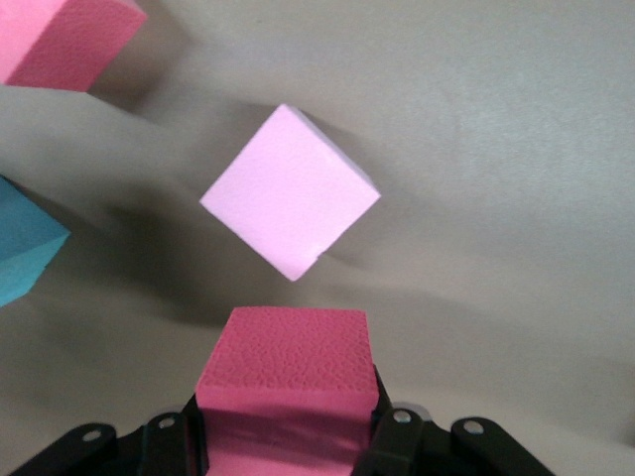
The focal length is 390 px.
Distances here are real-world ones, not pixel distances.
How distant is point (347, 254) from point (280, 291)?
0.171 feet

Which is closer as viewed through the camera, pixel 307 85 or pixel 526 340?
pixel 307 85

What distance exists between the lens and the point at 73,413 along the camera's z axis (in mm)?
299

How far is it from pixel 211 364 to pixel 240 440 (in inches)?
1.05

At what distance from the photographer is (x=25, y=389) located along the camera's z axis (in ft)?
0.97

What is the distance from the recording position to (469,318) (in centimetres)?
25.5

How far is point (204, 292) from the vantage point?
26.1 cm

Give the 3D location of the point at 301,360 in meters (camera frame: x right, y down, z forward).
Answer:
(-0.007, 0.043, 0.137)

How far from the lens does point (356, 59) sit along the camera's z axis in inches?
8.37

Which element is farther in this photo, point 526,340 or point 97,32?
point 526,340

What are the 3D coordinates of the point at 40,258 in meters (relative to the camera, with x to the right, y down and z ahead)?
(-0.177, 0.012, 0.240)

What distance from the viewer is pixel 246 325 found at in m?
0.16

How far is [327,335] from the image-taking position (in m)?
0.15

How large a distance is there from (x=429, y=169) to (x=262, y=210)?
0.11 m

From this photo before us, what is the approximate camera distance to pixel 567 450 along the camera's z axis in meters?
0.28

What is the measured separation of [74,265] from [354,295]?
7.56 inches
